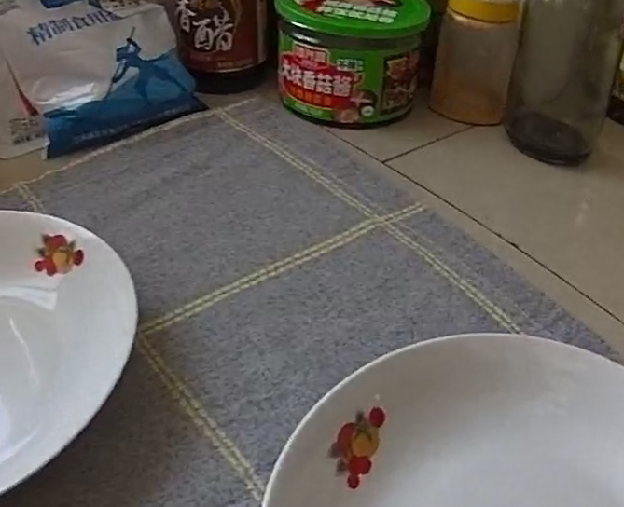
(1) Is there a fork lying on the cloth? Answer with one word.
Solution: No
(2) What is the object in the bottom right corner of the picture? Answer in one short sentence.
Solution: It is a white plate with a red and yellow fruit design.
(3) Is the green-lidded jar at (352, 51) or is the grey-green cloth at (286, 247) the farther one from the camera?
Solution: The green-lidded jar.
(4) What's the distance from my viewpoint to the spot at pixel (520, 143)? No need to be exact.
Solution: 446 millimetres.
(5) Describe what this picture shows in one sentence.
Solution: Two white plates with small fruit designs sit on a grey cloth with yellow lines, with a bag, jars and bottles lined up behind them on a tiled counter.
